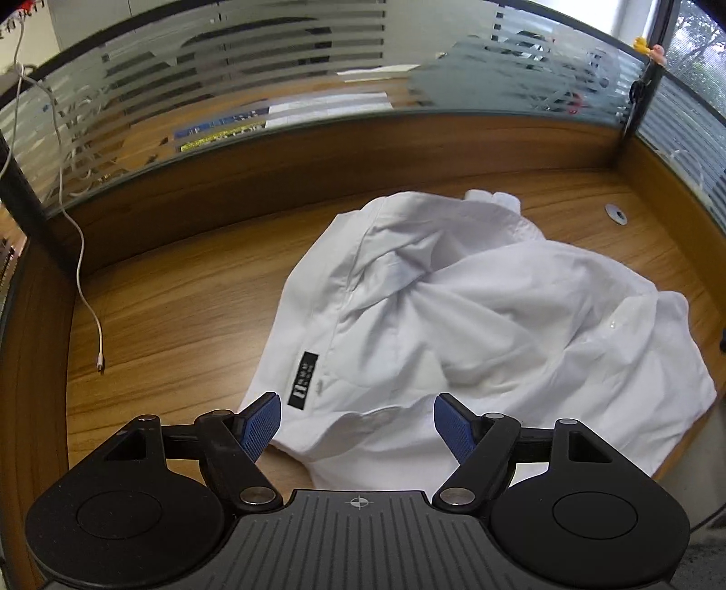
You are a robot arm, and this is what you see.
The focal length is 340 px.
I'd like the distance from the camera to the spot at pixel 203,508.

Seen from the camera, the spot at pixel 203,508 lies at a depth of 50 millimetres.

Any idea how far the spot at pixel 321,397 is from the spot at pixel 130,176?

Measured point to point, the spot at pixel 321,397 and the spot at pixel 130,176 are 369 millimetres apart.

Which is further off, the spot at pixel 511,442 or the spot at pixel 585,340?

When the spot at pixel 511,442 and the spot at pixel 585,340 are compared by camera distance, the farther is the spot at pixel 585,340.

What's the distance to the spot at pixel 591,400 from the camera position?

The range from the camera to the spot at pixel 591,400 is 331 millimetres.

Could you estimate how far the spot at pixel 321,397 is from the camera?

The camera sees the spot at pixel 321,397 at a depth of 321 millimetres.

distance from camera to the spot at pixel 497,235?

The scene depth at the spot at pixel 497,235 is 385 millimetres.

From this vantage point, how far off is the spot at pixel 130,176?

The spot at pixel 130,176 is at a depth of 339 millimetres.

